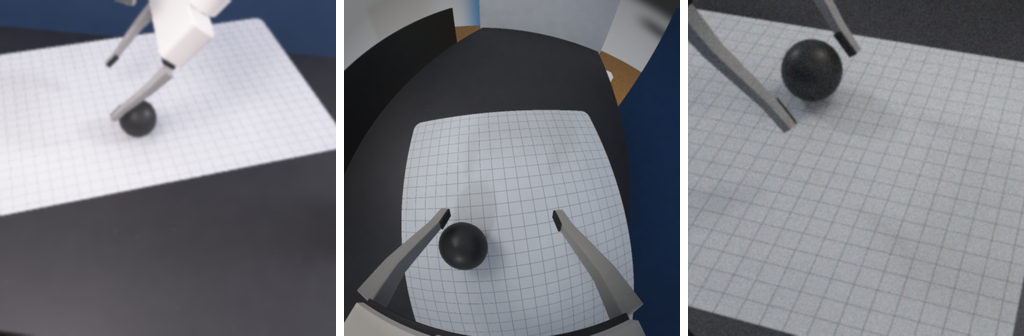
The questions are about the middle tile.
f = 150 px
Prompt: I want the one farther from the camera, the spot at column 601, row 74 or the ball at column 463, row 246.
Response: spot at column 601, row 74

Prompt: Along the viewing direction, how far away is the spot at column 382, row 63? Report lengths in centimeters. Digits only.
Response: 31.1

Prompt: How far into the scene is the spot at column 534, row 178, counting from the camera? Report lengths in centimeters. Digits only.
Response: 22.4

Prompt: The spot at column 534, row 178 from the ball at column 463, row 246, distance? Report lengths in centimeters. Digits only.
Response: 13.7

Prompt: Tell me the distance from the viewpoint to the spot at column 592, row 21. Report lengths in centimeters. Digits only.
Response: 37.9

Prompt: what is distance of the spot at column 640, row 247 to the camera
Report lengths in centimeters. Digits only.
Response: 34.6

